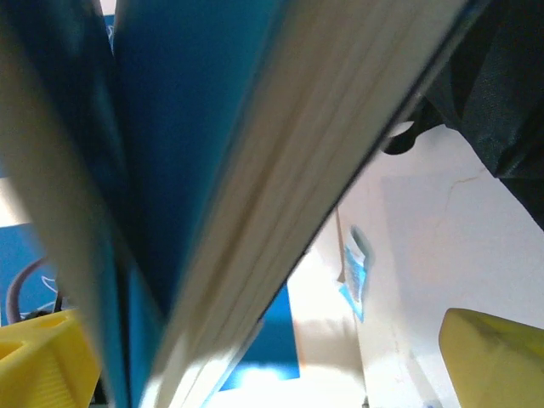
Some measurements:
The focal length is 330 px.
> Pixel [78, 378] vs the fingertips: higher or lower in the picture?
Lower
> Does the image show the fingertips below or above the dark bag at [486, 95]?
Below
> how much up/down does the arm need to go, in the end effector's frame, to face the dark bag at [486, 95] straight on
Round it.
Up 2 inches
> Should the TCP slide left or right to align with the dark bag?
Right
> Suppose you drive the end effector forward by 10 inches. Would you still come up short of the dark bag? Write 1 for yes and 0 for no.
0
